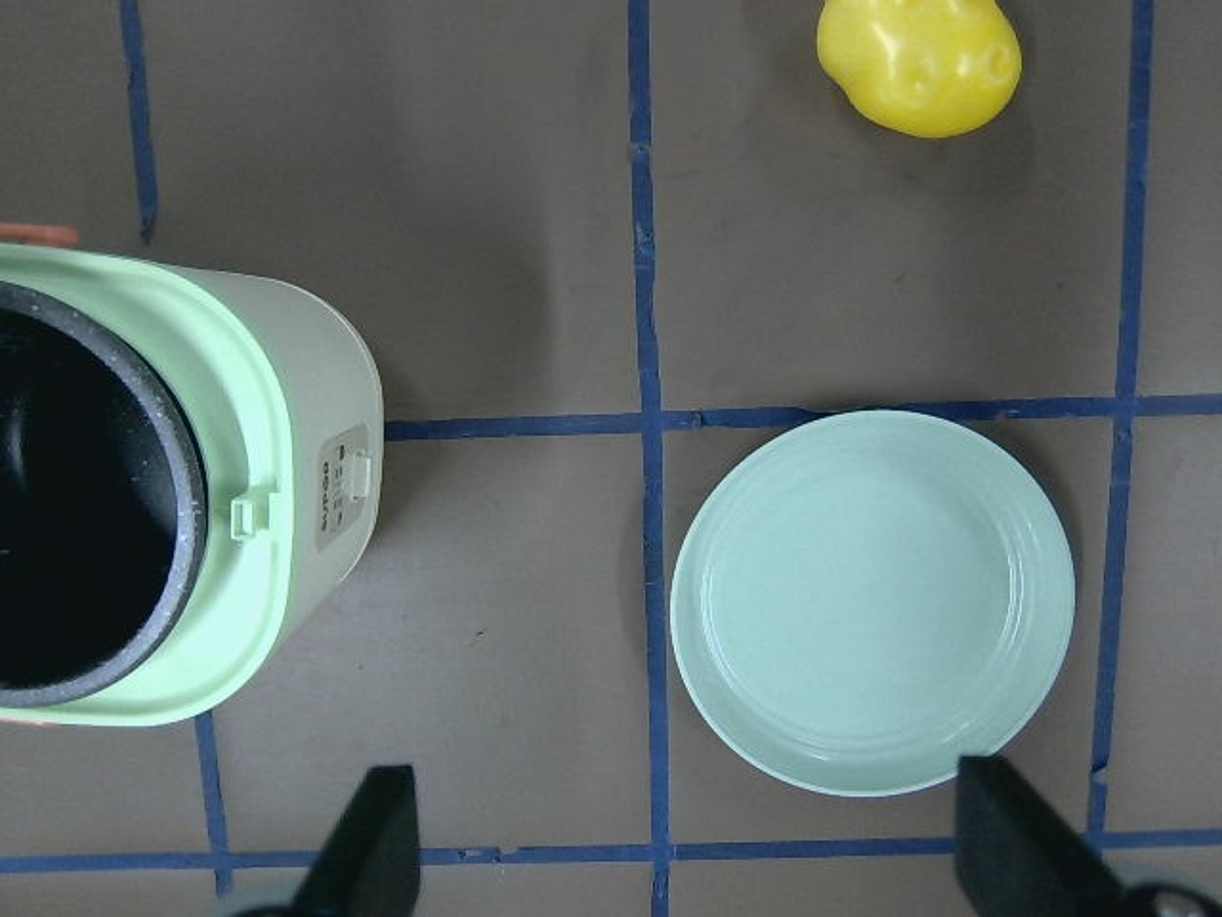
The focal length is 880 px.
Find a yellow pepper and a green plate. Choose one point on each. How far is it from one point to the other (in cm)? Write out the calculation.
Yellow pepper: at (917, 63), depth ≈ 37.6 cm
Green plate: at (873, 602), depth ≈ 45.7 cm
Difference across the image ≈ 24.3 cm
Depth difference = 45.7 − 37.6 = 8.1 cm
Straight-line distance = √(difference across the image² + depth difference²) = √(24.3² + 8.1²) = 25.6 cm
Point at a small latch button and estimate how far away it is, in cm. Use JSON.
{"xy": [361, 476], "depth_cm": 38.4}
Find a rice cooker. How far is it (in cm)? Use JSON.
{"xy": [182, 505], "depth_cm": 27.1}
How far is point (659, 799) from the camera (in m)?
0.485
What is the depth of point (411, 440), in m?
0.453
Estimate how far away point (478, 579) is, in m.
0.465
